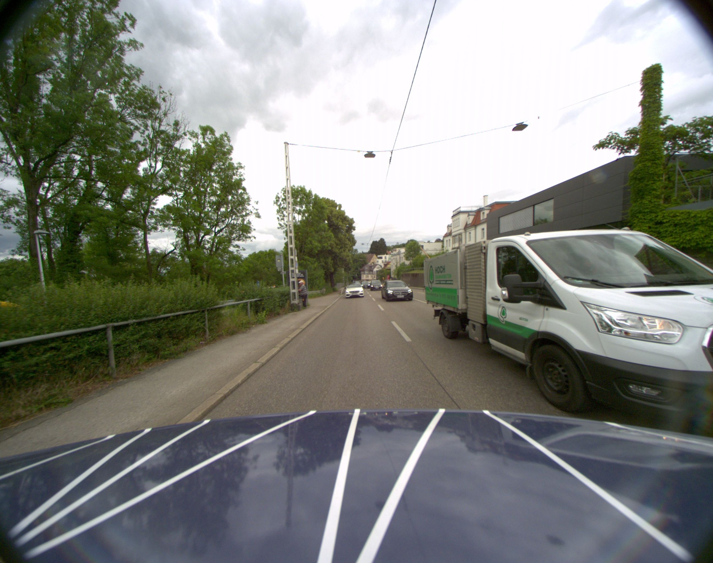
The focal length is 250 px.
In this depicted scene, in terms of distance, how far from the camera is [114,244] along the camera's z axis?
24312 mm

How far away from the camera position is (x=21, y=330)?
3150 millimetres

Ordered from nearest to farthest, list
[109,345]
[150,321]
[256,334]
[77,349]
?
1. [77,349]
2. [109,345]
3. [150,321]
4. [256,334]

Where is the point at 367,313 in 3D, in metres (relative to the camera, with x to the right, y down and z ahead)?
(0.49, 1.47, 12.72)

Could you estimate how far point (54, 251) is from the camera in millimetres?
21365

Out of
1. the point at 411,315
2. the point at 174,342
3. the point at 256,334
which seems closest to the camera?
the point at 174,342

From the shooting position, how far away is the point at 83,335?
3679 mm

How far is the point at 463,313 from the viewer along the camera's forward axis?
508 centimetres

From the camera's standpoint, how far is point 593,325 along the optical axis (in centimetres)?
285

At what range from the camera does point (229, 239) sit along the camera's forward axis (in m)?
25.5

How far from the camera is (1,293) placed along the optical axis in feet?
51.3

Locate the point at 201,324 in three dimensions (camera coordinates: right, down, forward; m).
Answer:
(-3.99, 1.03, 6.39)

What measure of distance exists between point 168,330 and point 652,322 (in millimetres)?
7793

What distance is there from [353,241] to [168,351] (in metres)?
38.7

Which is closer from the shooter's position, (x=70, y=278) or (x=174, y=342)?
(x=174, y=342)

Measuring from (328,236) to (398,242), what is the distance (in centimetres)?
1722

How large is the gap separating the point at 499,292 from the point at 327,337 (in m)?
5.20

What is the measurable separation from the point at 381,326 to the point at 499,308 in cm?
551

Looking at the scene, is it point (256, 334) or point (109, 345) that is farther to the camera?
point (256, 334)

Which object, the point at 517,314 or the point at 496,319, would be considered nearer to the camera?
the point at 517,314

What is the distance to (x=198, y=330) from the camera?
621cm

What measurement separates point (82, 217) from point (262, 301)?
15287 mm

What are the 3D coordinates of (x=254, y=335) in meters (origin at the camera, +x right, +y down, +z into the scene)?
(-3.31, 1.64, 8.01)
